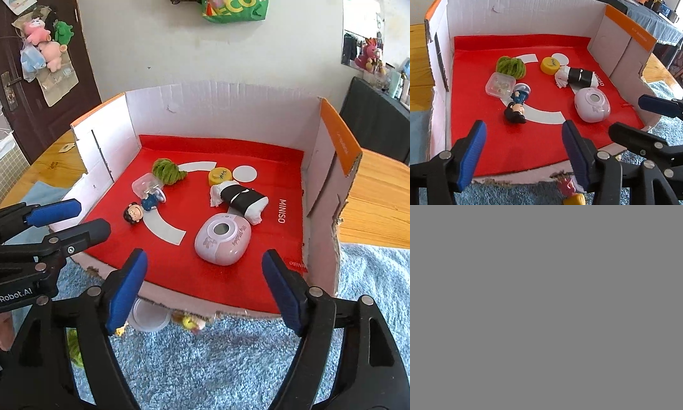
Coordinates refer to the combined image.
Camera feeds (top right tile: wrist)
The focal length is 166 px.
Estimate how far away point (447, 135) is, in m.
0.16
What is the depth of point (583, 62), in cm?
28.8
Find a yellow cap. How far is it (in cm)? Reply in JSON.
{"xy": [550, 64], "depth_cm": 25.0}
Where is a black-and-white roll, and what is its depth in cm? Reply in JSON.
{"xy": [574, 76], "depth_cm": 22.8}
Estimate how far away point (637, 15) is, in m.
0.71
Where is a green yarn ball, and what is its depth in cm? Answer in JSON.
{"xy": [511, 66], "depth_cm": 21.2}
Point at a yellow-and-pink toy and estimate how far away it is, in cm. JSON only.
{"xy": [573, 199], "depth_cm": 12.0}
